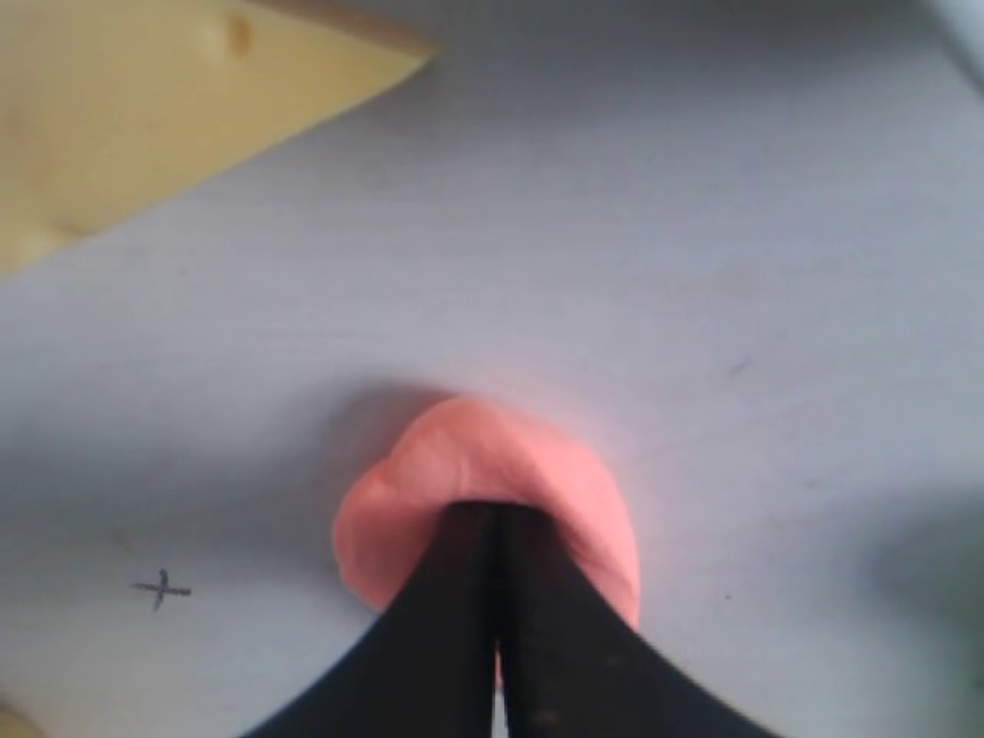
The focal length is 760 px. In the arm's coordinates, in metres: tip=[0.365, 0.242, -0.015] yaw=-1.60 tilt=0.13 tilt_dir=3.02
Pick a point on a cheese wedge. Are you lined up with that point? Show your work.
Cheese wedge: at (131, 99)
Where the gripper would land: (498, 508)
Offset right in the image ≈ -0.038 m
Offset up in the image ≈ 0.071 m
Image right, in the arm's axes = (cos(yaw), sin(yaw)) = (cos(-1.60), sin(-1.60)) = (-0.029, -1.000)
Image up, in the arm's axes = (-sin(yaw), cos(yaw)) = (1.000, -0.029)
Move = offset right × image right + offset up × image up = -0.038 × (-0.029, -1.000) + 0.071 × (1.000, -0.029) = (0.072, 0.036) m
Target = tip + move = (0.365, 0.242) + (0.072, 0.036) = (0.437, 0.278) m
Length of the move = √(0.072² + 0.036²) = 0.080 m
Lined up (within 0.02 m)? 0.080 ≥ 0.02, so no
